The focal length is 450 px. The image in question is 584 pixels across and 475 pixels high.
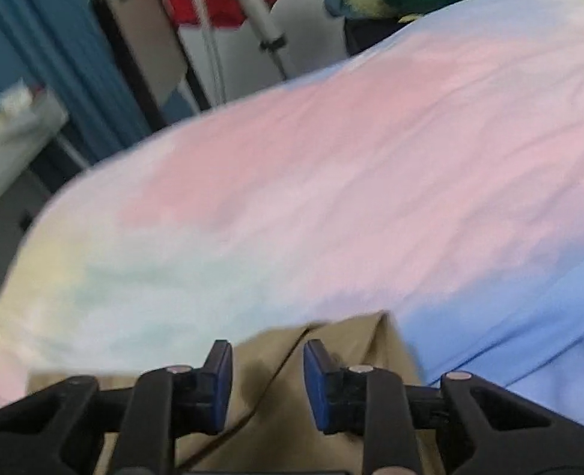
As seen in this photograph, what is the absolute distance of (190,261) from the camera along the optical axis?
1.207 feet

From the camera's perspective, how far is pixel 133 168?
560 mm

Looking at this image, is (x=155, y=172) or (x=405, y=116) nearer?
(x=405, y=116)

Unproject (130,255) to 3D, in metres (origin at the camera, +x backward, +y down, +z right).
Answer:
(-0.419, 0.017, -0.158)

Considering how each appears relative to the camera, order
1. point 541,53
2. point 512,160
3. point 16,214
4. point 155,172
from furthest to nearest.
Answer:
point 16,214 > point 155,172 > point 541,53 > point 512,160

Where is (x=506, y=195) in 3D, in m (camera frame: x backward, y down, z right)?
(-0.273, -0.029, 0.142)

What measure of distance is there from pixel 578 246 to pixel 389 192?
0.14 meters

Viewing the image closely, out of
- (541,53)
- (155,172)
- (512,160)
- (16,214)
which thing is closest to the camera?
(512,160)

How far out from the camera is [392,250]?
0.28m

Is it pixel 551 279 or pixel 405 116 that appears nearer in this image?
pixel 551 279

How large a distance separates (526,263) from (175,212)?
330 mm

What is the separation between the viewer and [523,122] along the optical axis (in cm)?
31.3

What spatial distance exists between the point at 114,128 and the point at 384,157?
1824 mm

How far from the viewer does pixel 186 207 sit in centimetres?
43.7

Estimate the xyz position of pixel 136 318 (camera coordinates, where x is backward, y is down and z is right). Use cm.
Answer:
(-34.2, 6.5, -12.5)

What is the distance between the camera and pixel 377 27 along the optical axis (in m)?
1.17

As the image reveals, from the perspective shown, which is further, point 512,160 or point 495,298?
point 512,160

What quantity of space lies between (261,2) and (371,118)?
782 mm

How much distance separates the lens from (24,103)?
1.63m

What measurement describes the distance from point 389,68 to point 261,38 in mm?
724

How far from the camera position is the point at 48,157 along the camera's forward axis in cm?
194.7

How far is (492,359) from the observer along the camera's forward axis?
0.20m

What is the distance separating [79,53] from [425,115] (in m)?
1.81
